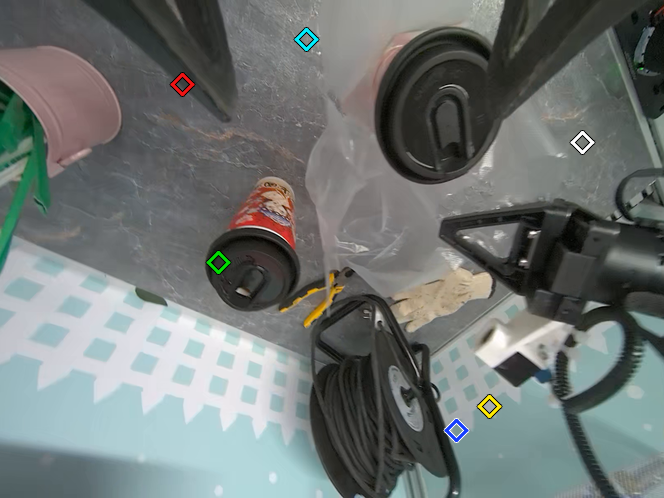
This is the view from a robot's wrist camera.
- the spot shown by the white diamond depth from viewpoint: 16 inches.
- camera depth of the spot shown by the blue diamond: 24 inches.
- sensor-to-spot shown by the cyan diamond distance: 13 inches.
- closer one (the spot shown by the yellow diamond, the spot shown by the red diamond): The spot shown by the red diamond.
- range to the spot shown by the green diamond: 11 inches.
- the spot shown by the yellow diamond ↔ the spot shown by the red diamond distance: 29 inches.
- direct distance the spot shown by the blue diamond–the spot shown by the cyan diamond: 29 inches.
